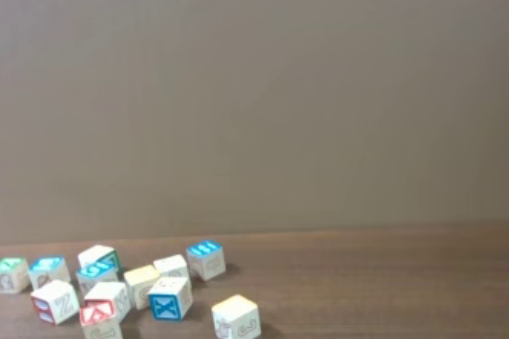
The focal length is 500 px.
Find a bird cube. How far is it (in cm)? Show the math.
Location: (170, 293)
Edge pixels: (170, 276), (170, 319)
Size in the image = 319 − 276 = 43 px
Physical size ≈ 4.0 cm
Distance = focal length × physical size ÷ size in the image = 500 × 4.0 ÷ 43 = 46.5 cm
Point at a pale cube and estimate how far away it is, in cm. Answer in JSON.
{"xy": [140, 278], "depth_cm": 48.6}
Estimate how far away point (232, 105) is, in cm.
57.4
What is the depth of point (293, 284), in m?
0.51
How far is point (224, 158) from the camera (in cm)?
60.5
